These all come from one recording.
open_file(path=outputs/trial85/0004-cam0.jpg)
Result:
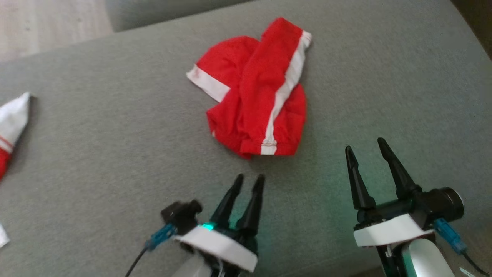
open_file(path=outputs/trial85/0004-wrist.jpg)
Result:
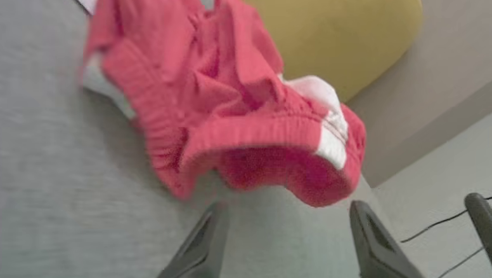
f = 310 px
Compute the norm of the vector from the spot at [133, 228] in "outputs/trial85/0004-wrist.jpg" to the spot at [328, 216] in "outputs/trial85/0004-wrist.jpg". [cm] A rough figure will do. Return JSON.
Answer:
{"answer_cm": 28}
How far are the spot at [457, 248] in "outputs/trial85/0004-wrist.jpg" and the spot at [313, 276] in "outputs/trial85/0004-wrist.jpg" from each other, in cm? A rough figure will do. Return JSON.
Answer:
{"answer_cm": 71}
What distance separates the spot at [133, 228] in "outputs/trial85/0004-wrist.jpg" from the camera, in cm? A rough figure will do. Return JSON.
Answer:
{"answer_cm": 15}
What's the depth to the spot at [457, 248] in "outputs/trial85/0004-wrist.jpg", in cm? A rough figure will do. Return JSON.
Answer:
{"answer_cm": 73}
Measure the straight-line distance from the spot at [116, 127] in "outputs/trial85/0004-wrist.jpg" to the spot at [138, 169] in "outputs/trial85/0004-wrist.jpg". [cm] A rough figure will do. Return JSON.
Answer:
{"answer_cm": 3}
